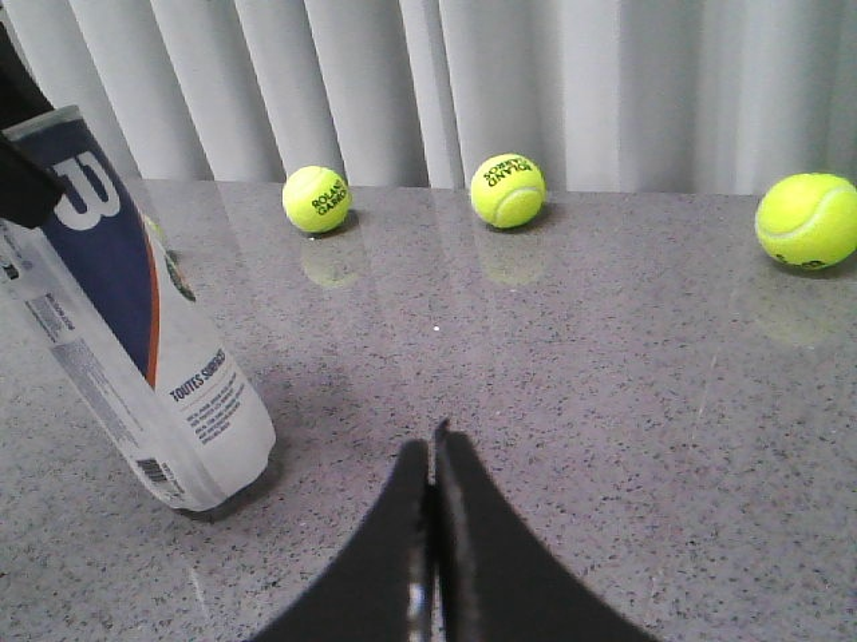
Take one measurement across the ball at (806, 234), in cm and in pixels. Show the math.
Actual span ~ 6.4 cm
Edge pixels: (806, 174), (806, 268)
Span in pixels = 268 - 174 = 94 px
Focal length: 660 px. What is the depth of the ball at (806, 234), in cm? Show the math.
Depth = focal length * actual span / span in pixels = 660 * 6.4 / 94 = 44.9 cm
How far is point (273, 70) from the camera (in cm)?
77.1
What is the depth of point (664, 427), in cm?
36.6
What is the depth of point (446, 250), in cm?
60.2
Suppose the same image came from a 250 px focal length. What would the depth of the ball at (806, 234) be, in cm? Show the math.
Depth = focal length * actual span / span in pixels = 250 * 6.4 / 94 = 17.0 cm
